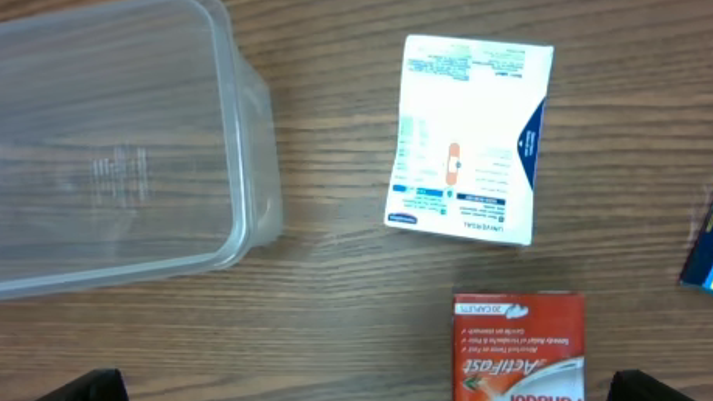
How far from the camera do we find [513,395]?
0.269 metres

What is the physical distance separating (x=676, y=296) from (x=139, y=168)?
34.7 centimetres

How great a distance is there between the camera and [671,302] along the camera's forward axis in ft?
0.951

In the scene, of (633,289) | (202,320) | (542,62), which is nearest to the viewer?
(542,62)

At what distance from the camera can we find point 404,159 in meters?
0.276

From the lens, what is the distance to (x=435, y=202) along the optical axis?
0.896 ft

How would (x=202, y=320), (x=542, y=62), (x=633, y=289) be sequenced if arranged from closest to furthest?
(x=542, y=62)
(x=633, y=289)
(x=202, y=320)

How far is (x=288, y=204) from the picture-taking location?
1.070 feet

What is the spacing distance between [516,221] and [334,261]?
11.4 cm

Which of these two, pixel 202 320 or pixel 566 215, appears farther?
pixel 202 320

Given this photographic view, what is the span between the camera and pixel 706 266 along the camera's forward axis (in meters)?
0.267

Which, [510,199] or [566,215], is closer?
[510,199]

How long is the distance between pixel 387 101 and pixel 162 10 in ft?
0.461

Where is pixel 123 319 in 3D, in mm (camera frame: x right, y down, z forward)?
(-157, 80, 337)

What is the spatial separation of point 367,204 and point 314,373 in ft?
0.369

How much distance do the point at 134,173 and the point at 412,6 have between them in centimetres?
21.4

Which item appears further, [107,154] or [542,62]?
[107,154]

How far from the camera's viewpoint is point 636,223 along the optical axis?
0.295 meters

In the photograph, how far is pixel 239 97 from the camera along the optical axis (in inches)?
9.38

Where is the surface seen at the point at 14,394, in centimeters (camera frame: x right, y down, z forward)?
(-23.8, 13.5, 34.5)

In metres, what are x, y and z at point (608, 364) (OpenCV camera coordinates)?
(0.149, 0.097, 0.293)

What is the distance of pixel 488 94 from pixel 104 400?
0.239 meters

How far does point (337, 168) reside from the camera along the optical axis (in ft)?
1.058
